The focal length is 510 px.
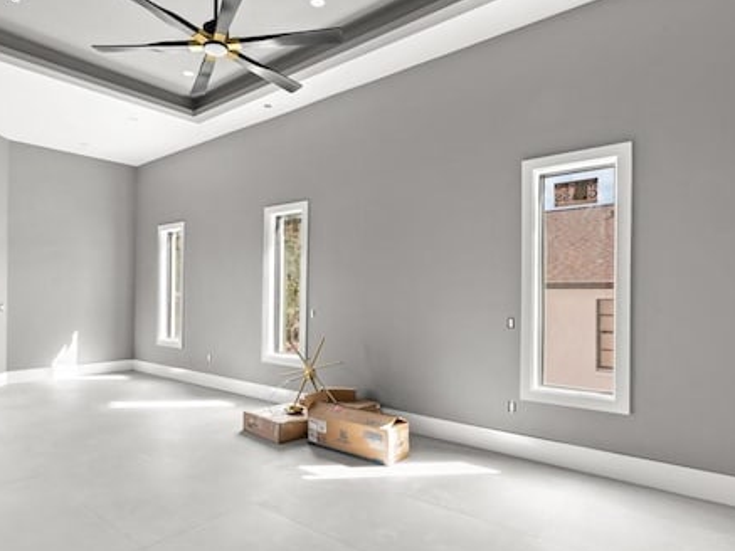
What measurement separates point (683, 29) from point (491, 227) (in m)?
1.88

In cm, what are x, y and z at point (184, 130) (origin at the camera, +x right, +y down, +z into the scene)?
(-254, -199, 692)

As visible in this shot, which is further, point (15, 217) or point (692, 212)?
point (15, 217)

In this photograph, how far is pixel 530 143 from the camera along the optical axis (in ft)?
14.6

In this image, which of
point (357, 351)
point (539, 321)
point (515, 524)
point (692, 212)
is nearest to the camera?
point (515, 524)

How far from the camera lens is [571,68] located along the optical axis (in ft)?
13.9

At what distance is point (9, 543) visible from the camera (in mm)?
2608

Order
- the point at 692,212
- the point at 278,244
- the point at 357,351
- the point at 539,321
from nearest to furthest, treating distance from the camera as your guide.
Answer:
the point at 692,212
the point at 539,321
the point at 357,351
the point at 278,244

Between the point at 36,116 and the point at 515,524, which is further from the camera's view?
the point at 36,116

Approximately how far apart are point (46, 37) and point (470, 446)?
5566mm

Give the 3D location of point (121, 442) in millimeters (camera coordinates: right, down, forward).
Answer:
(-2243, 1524, 4479)

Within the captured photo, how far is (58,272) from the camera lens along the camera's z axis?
7693 mm

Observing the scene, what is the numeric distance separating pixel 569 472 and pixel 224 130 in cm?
579

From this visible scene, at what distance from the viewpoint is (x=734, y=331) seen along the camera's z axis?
3565 millimetres

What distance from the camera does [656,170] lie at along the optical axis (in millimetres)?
3859

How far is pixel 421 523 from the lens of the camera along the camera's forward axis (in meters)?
3.10

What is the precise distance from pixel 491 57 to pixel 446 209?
4.46ft

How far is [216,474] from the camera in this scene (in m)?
3.78

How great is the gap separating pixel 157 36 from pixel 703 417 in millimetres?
5532

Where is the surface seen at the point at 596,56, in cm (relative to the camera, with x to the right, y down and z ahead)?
(173, -167, 413)

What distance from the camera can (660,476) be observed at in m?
3.76

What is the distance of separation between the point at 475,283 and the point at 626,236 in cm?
126

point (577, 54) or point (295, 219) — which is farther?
point (295, 219)
